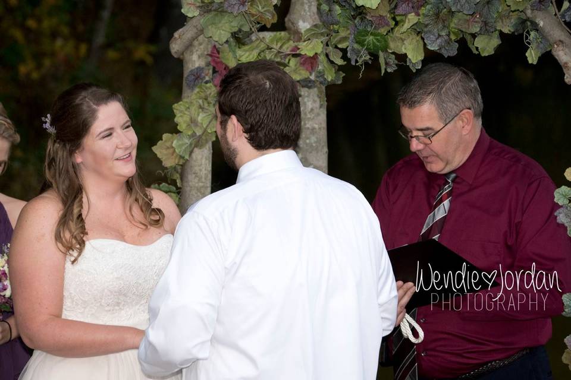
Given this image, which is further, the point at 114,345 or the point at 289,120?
the point at 114,345

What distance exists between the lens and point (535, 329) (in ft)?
18.1

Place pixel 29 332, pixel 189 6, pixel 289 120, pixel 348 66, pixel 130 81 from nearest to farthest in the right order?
pixel 289 120 → pixel 29 332 → pixel 189 6 → pixel 348 66 → pixel 130 81

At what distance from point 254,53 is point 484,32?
107 centimetres

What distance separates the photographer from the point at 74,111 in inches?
221

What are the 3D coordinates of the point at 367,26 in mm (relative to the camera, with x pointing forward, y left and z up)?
(5914, -341, 684)

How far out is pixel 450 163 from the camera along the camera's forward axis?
5754 mm

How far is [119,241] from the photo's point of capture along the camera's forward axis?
570 centimetres

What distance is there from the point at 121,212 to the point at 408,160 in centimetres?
131

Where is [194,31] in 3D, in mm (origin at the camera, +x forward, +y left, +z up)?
(6547, 419, 732)

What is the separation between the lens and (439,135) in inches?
222

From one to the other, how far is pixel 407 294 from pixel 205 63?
1.89 m

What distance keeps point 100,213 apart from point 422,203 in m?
1.34

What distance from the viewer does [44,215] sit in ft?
17.6

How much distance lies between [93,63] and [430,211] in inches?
602

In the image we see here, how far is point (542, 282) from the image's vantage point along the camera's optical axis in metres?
5.16

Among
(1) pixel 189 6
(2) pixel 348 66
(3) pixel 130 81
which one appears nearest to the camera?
(1) pixel 189 6

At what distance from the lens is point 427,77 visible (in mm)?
5746

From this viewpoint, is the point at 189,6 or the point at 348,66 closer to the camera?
the point at 189,6

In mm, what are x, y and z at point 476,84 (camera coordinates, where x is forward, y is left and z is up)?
(5840, -788, 435)

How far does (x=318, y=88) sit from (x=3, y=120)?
150 cm

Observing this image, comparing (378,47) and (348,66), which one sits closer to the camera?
(378,47)

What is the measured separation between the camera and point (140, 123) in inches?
832
